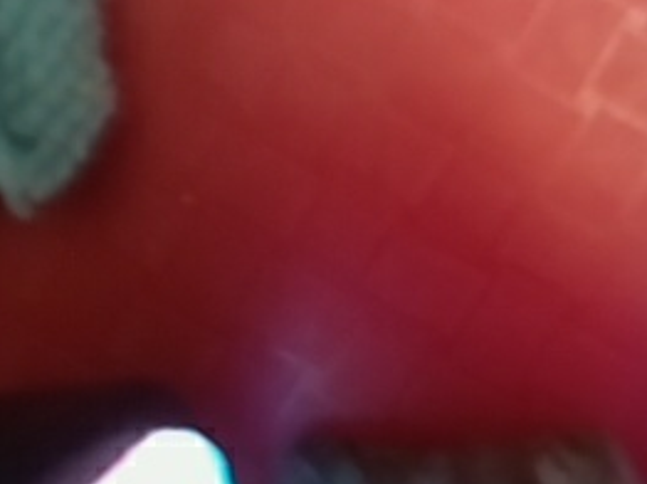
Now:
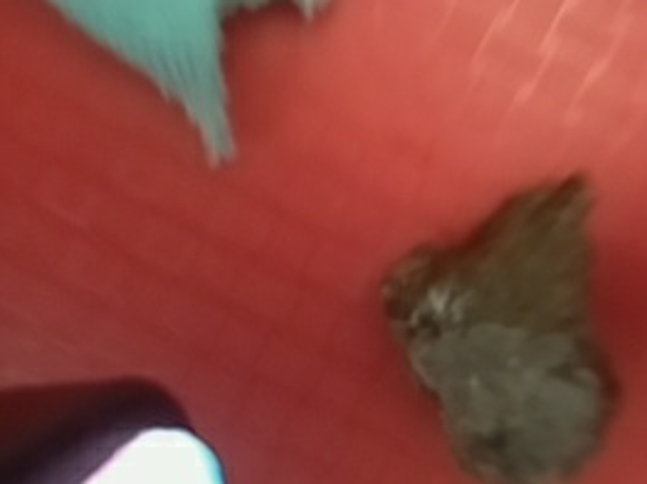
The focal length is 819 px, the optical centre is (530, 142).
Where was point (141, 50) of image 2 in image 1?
out of view
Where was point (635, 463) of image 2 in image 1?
out of view
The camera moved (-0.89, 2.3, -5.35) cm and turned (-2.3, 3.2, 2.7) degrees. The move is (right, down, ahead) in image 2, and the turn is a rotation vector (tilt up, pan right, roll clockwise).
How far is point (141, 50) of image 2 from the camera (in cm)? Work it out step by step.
In image 1: out of view, so can't triangulate
Depth ≈ 10.1 cm
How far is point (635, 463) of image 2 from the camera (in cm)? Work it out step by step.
In image 1: out of view, so can't triangulate
Depth ≈ 13.0 cm
